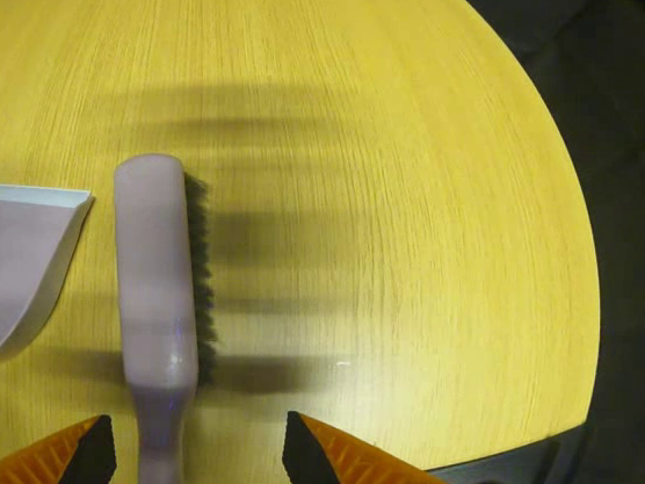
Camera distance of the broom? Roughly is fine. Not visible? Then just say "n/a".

149 mm

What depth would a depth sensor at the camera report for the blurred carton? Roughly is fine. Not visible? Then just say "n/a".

n/a

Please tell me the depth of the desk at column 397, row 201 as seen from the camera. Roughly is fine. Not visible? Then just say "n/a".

223 mm

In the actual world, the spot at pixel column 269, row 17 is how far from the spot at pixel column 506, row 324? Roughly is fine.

298 mm

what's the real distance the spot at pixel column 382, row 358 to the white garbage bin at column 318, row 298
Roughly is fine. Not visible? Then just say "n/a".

n/a

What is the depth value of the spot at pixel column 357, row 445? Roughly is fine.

112 mm

